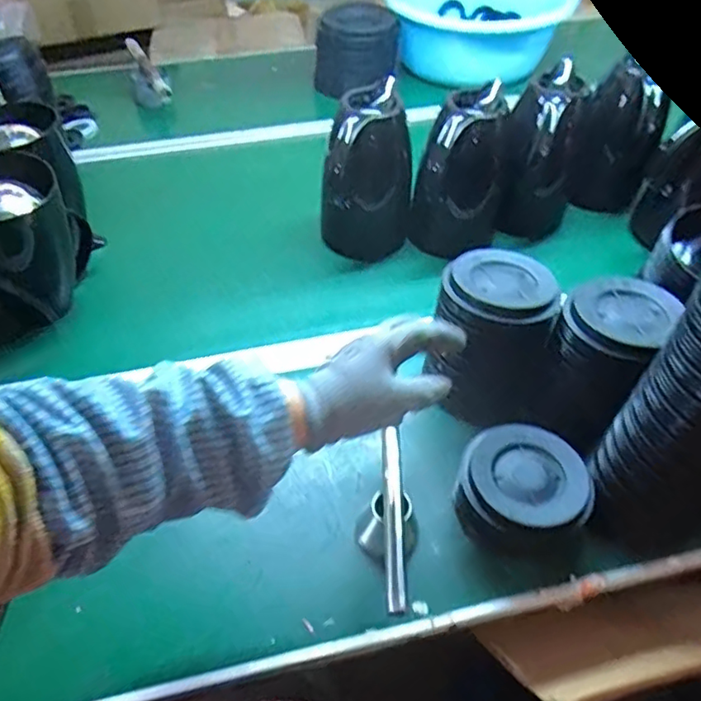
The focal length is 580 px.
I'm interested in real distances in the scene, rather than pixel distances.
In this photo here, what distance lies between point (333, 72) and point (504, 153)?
1.831 ft

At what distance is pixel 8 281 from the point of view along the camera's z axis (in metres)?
0.755

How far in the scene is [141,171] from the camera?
97.3 centimetres

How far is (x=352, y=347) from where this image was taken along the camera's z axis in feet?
1.463

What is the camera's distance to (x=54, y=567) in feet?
1.064

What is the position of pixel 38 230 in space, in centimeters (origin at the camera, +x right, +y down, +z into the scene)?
(-37.3, -14.2, 68.5)

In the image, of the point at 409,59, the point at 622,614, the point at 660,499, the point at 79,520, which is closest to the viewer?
the point at 79,520

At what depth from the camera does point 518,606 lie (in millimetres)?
537

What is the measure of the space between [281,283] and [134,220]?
268mm

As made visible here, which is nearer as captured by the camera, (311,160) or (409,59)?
(311,160)

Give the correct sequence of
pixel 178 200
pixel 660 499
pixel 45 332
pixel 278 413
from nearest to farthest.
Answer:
pixel 278 413 < pixel 660 499 < pixel 45 332 < pixel 178 200

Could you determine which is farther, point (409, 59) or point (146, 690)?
point (409, 59)

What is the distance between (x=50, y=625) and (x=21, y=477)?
287mm

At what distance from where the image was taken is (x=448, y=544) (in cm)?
57.8

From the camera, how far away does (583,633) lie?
651 mm

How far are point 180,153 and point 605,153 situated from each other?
68.3 centimetres

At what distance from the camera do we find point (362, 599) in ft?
1.744

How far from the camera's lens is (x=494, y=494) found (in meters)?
0.555

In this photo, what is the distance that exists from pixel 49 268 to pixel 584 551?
0.726 meters

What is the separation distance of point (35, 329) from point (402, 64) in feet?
2.892

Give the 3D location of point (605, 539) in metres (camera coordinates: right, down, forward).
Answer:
(0.248, 0.186, 0.567)

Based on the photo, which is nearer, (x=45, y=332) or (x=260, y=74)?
(x=45, y=332)

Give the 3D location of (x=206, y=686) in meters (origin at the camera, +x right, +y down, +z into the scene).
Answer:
(-0.124, 0.290, 0.470)
